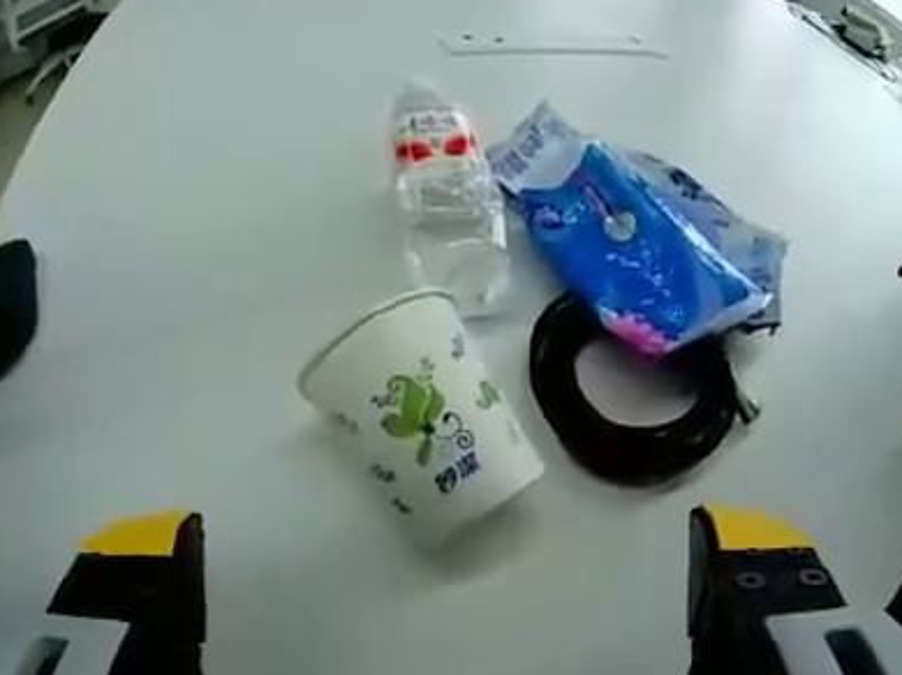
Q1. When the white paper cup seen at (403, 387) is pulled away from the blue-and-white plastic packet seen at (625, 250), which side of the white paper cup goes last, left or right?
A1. right

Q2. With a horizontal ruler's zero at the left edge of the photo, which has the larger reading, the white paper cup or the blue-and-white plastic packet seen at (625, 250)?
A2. the blue-and-white plastic packet

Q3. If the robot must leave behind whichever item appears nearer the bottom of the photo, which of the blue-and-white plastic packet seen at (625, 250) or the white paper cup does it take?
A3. the blue-and-white plastic packet

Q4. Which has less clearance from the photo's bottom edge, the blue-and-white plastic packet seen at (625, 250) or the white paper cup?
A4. the white paper cup

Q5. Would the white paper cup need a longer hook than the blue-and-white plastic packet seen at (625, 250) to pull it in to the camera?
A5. no

